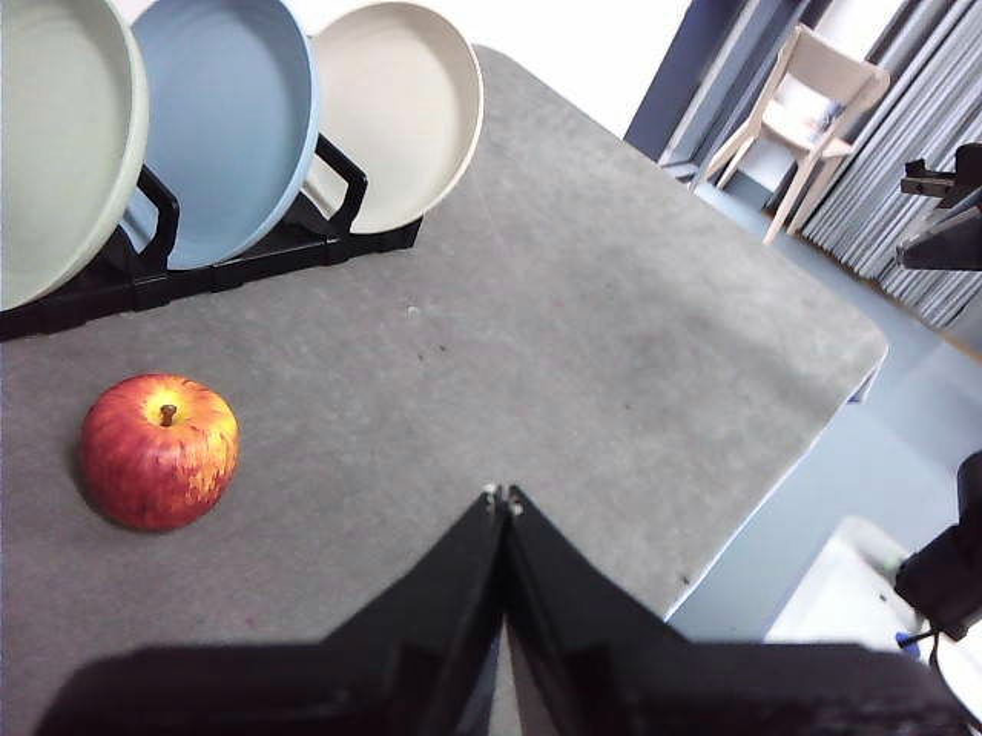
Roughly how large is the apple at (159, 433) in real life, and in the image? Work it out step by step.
Physical size ≈ 7.9 cm
Opposite edges: (152, 530), (164, 374)
Apparent size = √((164 - 152)² + (530 - 374)²) = 156 px
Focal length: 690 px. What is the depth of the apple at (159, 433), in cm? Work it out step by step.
Depth = focal length × physical size / apparent size = 690 × 7.9 / 156 = 34.9 cm
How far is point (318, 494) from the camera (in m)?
0.418
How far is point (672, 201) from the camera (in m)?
0.980
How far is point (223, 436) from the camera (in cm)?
36.0
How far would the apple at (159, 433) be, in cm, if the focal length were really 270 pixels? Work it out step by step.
Depth = focal length × physical size / apparent size = 270 × 7.9 / 156 = 13.7 cm
